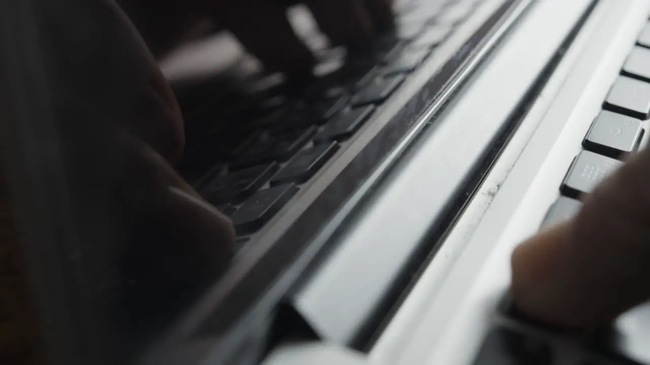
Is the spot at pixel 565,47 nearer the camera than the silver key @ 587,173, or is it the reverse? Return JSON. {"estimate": "silver key @ 587,173"}
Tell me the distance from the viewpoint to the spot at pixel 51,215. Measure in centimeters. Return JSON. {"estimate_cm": 13.2}
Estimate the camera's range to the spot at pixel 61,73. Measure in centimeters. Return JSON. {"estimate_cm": 13.1}
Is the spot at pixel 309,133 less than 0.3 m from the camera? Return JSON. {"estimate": true}
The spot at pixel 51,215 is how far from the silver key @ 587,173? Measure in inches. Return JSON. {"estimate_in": 3.9}
